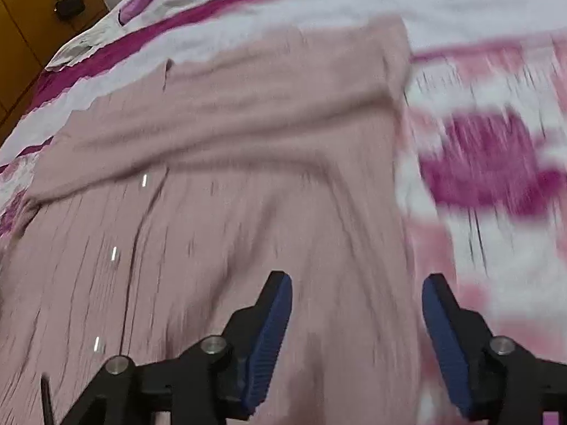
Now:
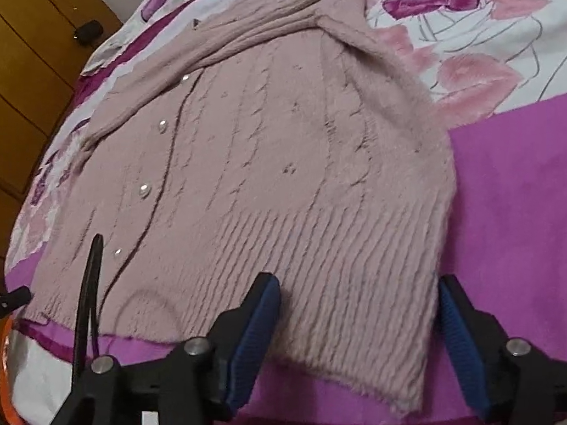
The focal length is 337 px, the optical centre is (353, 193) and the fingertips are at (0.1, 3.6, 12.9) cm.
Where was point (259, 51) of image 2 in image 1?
[242, 186]
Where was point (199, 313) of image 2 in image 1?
out of view
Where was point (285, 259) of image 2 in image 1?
out of view
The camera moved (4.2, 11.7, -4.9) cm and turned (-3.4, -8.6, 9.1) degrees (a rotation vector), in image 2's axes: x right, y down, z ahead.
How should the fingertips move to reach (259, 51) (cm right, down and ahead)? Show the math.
Same point in image 1: (242, 186)
Lens distortion: too large to triangulate
Depth ≈ 27.3 cm
Right of the camera ≈ -8.4 cm
Down from the camera ≈ -12.6 cm
Offset = (right, down, depth) - fingertips = (-8.4, -12.6, 27.3) - (0.1, 3.6, 12.9) = (-8.5, -16.2, 14.4) cm
Between the fingers? no
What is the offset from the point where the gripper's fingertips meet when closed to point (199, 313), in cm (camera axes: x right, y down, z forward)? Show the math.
Same point in image 1: out of view, so can't triangulate
Depth ≈ 13.9 cm
Right of the camera ≈ -7.2 cm
Down from the camera ≈ 5.6 cm
Offset = (right, down, depth) - fingertips = (-7.2, 5.6, 13.9) - (0.1, 3.6, 12.9) = (-7.3, 2.0, 1.0) cm
Between the fingers? no
